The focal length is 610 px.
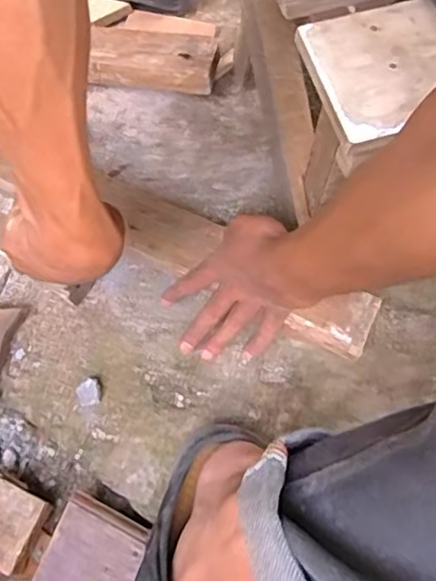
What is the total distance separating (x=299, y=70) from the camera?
21.20 inches

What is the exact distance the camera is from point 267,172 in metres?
0.66

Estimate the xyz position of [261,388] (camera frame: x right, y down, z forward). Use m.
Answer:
(0.037, 0.083, 0.601)

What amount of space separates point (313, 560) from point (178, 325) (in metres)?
0.30

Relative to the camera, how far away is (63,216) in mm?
340

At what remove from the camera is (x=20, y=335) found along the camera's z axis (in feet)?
2.00

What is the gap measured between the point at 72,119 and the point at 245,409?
36.9 centimetres

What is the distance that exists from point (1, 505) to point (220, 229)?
12.32 inches

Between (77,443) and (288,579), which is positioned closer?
(288,579)

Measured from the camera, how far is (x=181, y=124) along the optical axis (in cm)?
68.5

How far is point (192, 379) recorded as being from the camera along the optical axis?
0.60 metres

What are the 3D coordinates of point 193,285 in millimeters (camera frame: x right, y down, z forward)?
(-24, -10, 582)

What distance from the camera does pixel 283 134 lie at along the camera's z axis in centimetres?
56.1

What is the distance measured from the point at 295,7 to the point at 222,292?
26.1 centimetres

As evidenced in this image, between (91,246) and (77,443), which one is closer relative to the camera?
(91,246)

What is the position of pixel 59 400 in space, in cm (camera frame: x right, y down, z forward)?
(-15.0, 9.7, 59.5)

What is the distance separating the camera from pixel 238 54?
65.8cm

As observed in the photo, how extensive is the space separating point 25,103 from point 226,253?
281 mm

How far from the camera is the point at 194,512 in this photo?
49.2 centimetres

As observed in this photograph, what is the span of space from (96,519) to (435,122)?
44.5 centimetres
